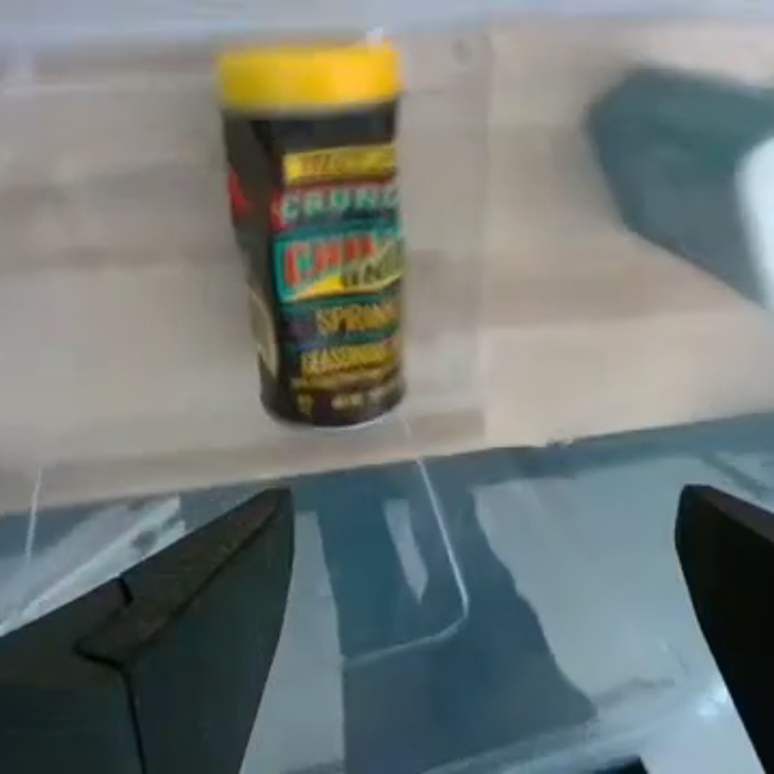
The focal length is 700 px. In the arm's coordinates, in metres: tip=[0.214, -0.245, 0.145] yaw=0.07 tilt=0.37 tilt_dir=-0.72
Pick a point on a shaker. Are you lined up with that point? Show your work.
Shaker: pixel (314, 233)
Going straight down, the gripper lands at: (357, 249)
Gap right in the picture ≈ -0.011 m
Gap up in the picture ≈ 0.007 m
Picture right, in the arm's axes = (cos(yaw), sin(yaw)) = (cos(0.07), sin(0.07)) = (0.998, 0.070)
Picture up, in the arm's axes = (-sin(yaw), cos(yaw)) = (-0.070, 0.998)
Move = gap right * picture right + gap up * picture up = -0.011 * (0.998, 0.070) + 0.007 * (-0.070, 0.998) = (-0.011, 0.006) m
Goal = tip + move = (0.214, -0.245) + (-0.011, 0.006) = (0.203, -0.239) m
Distance to move = sqrt((-0.011)^2 + 0.006^2) = 0.013 m
Lined up (within 0.02 m)? 0.013 < 0.02, so yes
